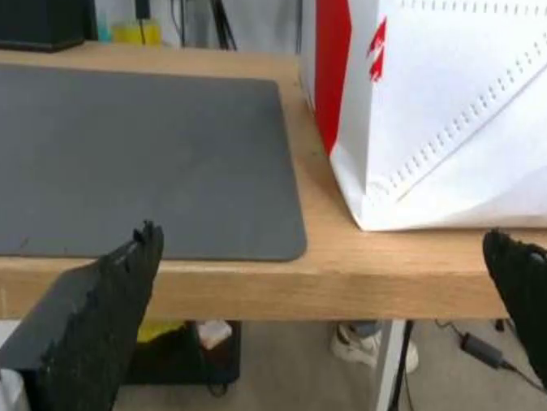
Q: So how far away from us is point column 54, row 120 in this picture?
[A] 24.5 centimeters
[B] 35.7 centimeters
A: B
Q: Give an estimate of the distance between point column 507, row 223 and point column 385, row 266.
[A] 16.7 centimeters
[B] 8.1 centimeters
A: B
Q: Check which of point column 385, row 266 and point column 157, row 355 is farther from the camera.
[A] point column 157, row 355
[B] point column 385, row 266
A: A
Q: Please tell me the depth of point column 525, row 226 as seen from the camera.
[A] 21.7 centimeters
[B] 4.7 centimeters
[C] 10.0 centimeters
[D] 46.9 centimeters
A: A
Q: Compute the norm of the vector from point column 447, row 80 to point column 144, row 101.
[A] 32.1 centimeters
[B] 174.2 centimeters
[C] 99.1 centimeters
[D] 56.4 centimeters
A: A
